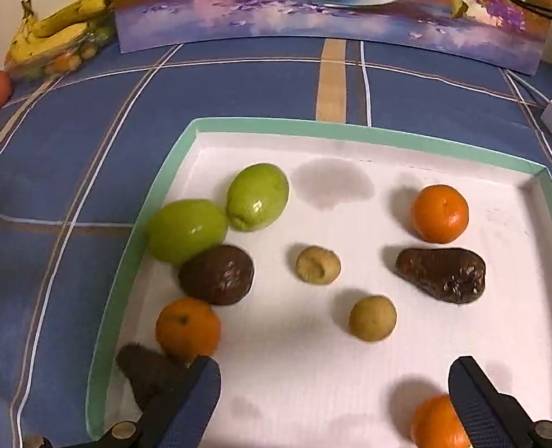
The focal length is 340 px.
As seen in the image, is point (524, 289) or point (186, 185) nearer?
point (524, 289)

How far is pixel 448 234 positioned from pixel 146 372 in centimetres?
19.1

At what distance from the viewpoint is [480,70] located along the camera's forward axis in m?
0.354

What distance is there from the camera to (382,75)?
1.074 feet

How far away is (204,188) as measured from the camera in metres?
0.254

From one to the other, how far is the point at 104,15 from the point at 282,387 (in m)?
0.563

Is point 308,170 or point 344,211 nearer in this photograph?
point 344,211

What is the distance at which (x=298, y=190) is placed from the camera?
9.70 inches

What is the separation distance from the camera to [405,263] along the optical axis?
0.191 meters

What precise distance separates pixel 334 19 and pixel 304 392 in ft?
1.341

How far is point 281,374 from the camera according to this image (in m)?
0.175

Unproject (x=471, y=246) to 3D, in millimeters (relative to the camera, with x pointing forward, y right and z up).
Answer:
(210, 135, -13)

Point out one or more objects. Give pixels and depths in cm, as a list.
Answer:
- orange (436, 428): 12.7 cm
- white tray (534, 176): 22.4 cm
- dark brown rounded fruit (217, 274): 18.4 cm
- dark pear-shaped fruit (442, 274): 17.6 cm
- dark wrinkled fruit (147, 372): 14.9 cm

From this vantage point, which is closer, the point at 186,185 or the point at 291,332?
the point at 291,332

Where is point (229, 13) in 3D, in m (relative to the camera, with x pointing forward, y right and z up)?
(0.383, -0.070, 0.274)

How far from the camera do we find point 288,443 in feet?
0.503

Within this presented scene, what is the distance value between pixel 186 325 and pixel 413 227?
0.523ft

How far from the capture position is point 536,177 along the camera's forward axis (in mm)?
224
